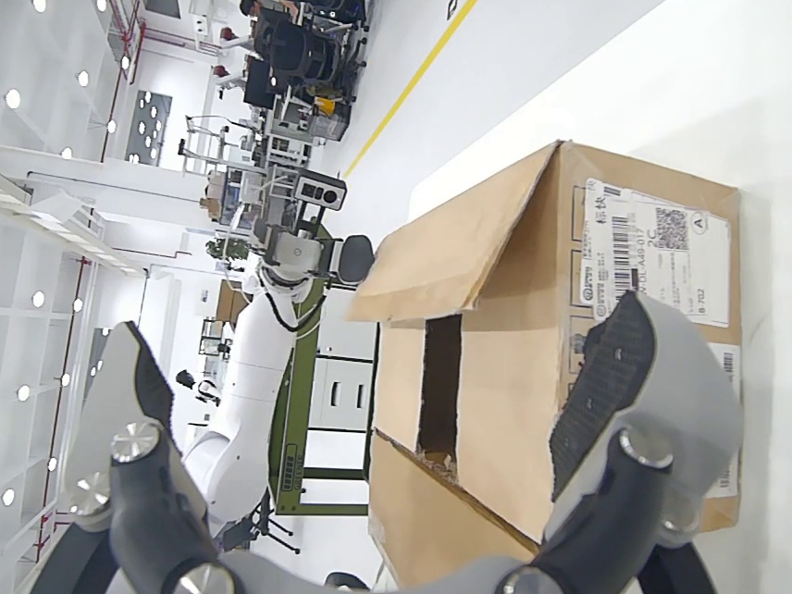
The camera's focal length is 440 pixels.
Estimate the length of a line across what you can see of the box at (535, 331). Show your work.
Actual span ≈ 36.4 cm
Edges: (392, 442), (725, 186)
Span in the image = √((725 - 392)² + (442 - 186)²) = 420 px
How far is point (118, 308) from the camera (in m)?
6.817
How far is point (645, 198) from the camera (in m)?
0.272
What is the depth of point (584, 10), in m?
1.400
